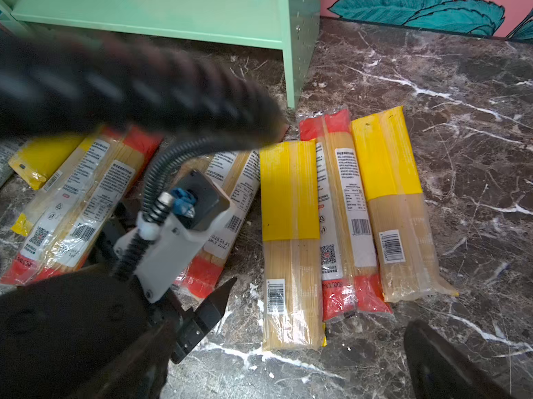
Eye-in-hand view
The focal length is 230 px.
Only counting the approach direction, the yellow-banded pack at x=290, y=219 is forward of the fingertip plane by 8.2 inches.
